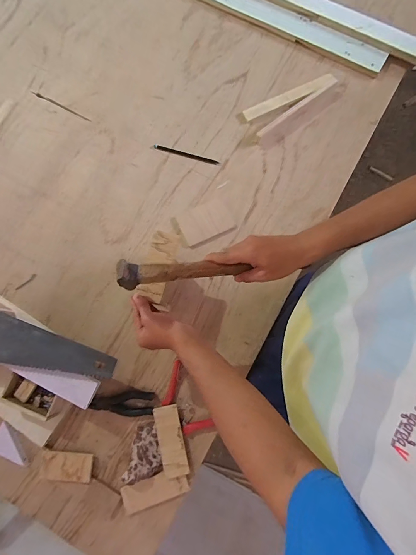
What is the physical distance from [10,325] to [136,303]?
265mm

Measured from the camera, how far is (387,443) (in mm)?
206

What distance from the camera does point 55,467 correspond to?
599 millimetres

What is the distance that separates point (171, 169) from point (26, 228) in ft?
1.236

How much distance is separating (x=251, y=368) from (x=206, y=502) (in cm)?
76.1

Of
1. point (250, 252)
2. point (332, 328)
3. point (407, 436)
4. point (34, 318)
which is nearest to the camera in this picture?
point (407, 436)

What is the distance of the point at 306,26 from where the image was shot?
778 mm

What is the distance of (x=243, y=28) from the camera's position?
808 millimetres

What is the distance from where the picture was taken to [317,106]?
0.754 m

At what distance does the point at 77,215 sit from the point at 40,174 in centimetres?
14.9

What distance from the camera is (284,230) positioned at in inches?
27.67

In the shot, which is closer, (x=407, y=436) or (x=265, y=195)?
(x=407, y=436)

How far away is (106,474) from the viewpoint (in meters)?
0.604

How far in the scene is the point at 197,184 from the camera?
0.726 meters

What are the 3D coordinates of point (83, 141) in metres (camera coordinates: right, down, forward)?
(-0.315, -0.343, 0.757)

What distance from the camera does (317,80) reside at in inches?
29.80

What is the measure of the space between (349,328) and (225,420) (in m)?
0.184

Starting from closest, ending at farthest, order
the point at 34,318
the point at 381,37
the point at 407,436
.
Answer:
the point at 407,436
the point at 34,318
the point at 381,37

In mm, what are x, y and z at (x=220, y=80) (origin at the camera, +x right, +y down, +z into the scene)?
(34, -511, 778)

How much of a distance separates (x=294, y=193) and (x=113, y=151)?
459mm

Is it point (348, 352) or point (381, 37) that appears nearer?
point (348, 352)

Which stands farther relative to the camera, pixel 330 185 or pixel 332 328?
pixel 330 185

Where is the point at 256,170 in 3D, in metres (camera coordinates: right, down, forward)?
(0.117, -0.256, 0.721)
